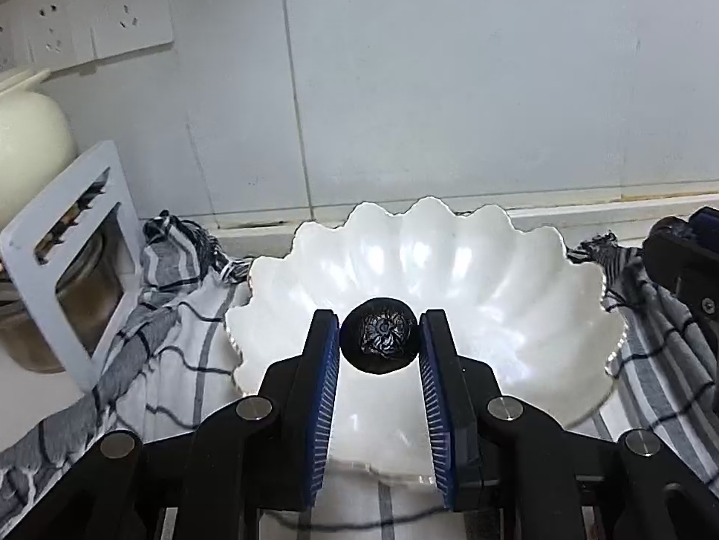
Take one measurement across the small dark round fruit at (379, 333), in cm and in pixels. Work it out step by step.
True span: about 2.2 cm
Edge pixels: (379, 297), (379, 373)
Apparent span = 373 - 297 = 76 px
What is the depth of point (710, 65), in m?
0.387
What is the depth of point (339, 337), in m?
0.120
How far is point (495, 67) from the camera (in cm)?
39.4
